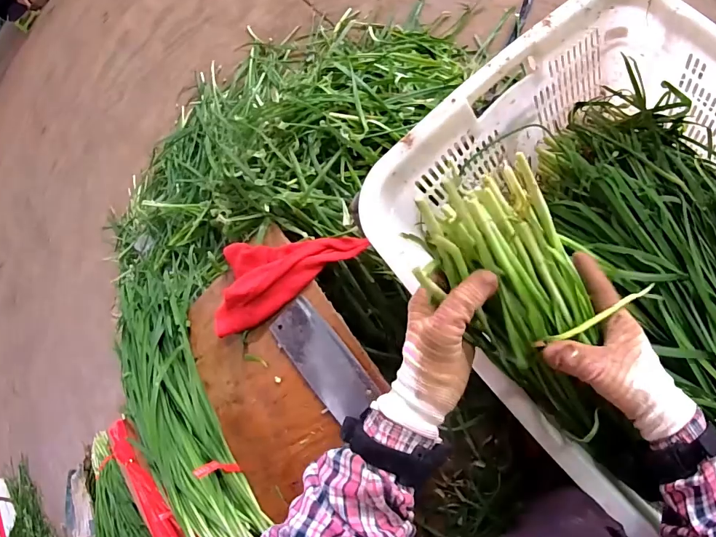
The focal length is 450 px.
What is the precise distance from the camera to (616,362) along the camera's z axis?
0.300 m

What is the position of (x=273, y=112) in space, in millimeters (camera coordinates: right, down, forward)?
(-153, -259, 722)

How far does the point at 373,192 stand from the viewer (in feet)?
1.566

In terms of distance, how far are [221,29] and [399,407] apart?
56.35 inches

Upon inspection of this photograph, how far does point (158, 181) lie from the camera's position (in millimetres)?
1198

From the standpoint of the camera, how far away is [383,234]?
468 millimetres

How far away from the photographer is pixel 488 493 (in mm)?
671

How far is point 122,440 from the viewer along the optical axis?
0.702 m

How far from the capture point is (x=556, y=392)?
0.343m

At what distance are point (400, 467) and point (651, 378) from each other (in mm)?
211

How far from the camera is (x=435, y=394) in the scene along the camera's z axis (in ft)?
1.038

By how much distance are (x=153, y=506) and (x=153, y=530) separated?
0.053 metres

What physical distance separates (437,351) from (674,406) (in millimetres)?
198

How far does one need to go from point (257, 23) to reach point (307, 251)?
996 millimetres

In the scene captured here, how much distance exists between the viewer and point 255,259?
1.947 ft

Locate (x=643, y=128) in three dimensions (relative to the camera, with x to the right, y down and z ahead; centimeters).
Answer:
(42.0, -21.7, 55.0)

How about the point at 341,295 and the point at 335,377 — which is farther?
the point at 341,295

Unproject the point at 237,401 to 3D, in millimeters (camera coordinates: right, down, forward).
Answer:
(-182, 186, 610)

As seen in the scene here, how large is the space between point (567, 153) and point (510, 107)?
108 millimetres

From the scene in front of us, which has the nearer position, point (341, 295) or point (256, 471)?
point (256, 471)
